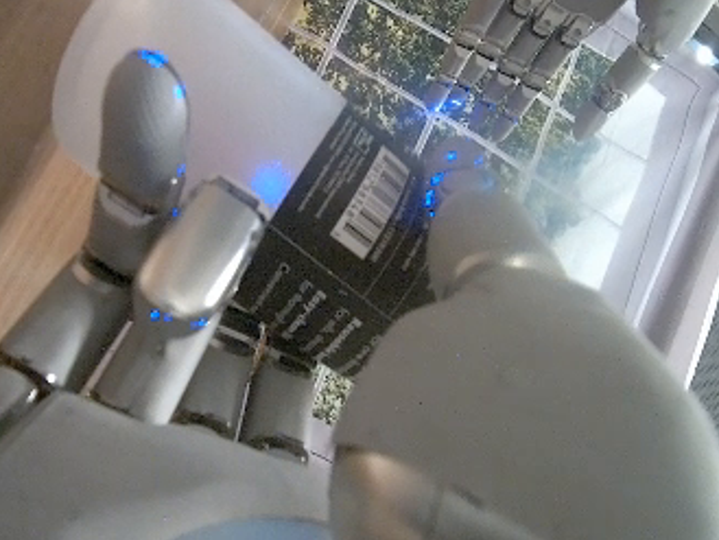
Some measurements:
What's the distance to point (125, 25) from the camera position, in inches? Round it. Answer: about 4 in
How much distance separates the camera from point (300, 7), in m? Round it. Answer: about 0.81 m
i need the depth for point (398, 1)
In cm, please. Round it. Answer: about 91 cm
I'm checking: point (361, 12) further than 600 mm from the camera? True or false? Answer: true
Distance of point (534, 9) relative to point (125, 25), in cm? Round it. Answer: about 32 cm
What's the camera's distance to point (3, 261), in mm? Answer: about 170 mm
